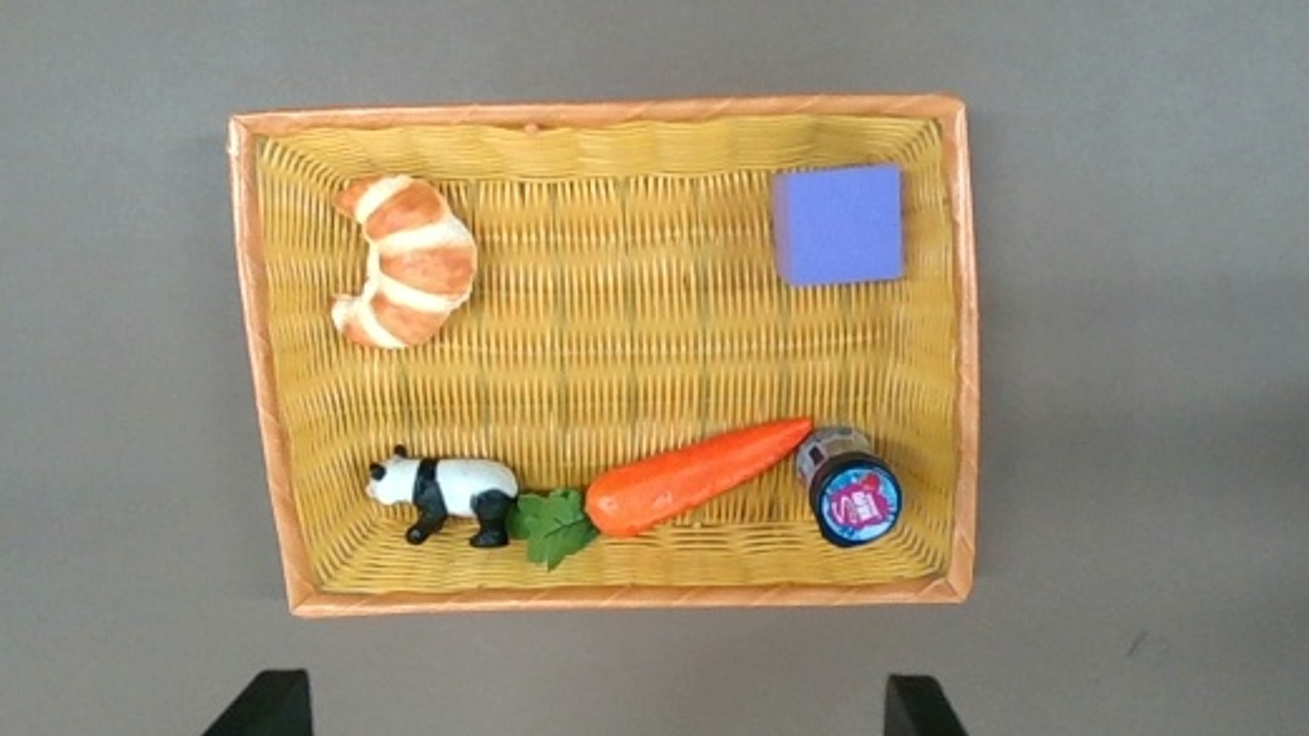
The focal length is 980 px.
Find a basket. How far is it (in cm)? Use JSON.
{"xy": [631, 327], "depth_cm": 59.1}
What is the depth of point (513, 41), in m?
0.570
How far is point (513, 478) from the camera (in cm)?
58.9
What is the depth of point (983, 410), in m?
0.606
